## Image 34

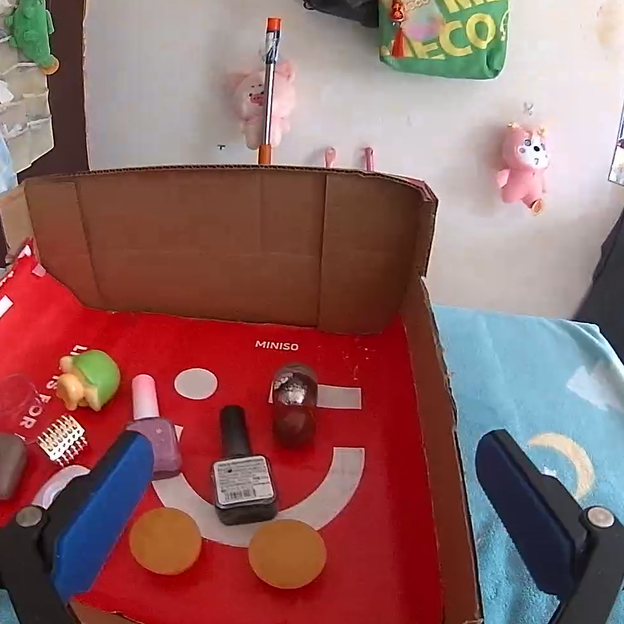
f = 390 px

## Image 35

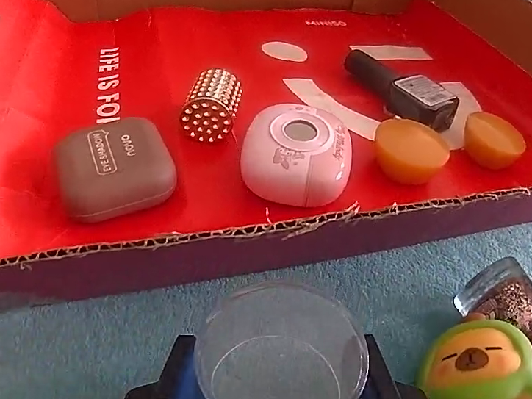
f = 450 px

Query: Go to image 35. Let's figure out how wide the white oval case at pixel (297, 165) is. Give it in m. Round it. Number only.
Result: 0.05
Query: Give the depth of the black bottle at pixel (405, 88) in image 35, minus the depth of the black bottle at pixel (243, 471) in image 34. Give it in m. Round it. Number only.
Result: 0.04
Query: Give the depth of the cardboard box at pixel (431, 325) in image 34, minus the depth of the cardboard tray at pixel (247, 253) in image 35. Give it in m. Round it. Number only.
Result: 0.08
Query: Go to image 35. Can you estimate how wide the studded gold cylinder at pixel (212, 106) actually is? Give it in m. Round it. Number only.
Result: 0.02
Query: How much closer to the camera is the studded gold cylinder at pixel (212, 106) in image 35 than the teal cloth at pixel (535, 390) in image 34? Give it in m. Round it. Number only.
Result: 0.10
